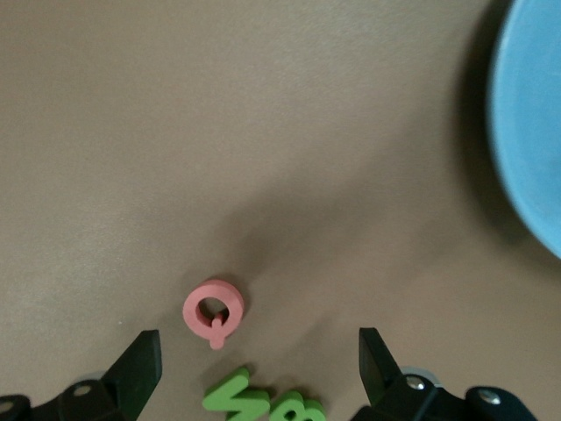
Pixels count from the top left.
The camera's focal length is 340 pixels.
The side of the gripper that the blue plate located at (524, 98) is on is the right.
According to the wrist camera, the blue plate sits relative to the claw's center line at 4.6 in up.
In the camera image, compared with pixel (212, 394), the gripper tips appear higher.
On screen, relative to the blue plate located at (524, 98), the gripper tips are lower.
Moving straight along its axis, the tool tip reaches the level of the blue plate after 0.8 in.
